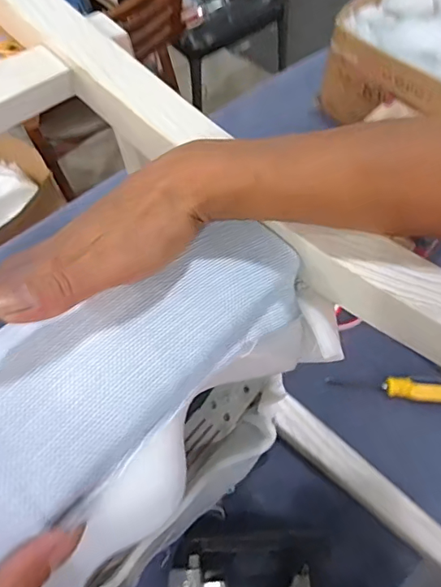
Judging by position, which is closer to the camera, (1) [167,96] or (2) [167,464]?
(2) [167,464]

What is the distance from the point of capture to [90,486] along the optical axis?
25.1 centimetres

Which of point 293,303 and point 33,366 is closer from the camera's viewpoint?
point 33,366

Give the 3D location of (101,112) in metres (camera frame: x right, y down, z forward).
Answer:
(-0.090, -0.140, 0.363)

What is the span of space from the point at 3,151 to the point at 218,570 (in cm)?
130.2

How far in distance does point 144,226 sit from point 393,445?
796 mm

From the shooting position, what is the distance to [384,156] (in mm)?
256

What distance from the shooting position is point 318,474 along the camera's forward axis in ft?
2.343

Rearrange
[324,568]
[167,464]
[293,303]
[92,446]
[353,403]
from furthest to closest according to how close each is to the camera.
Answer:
[353,403]
[324,568]
[293,303]
[167,464]
[92,446]

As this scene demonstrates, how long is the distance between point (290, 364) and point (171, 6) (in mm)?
1279

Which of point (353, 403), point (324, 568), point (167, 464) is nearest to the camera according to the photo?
point (167, 464)

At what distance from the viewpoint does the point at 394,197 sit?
0.265 metres

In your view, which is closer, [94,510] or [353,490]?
[94,510]

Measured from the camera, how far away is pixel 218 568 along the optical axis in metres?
0.638

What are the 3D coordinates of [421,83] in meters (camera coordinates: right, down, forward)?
(0.330, -0.350, 0.779)

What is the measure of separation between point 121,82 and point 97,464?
0.248m

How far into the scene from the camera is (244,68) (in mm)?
2167

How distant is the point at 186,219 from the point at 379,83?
2.375 feet

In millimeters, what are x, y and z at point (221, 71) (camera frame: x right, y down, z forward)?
(4, -1011, 2125)

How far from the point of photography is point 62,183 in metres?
1.490

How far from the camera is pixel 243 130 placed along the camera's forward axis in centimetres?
104.8

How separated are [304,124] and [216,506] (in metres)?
0.756

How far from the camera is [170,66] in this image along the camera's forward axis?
60.47 inches
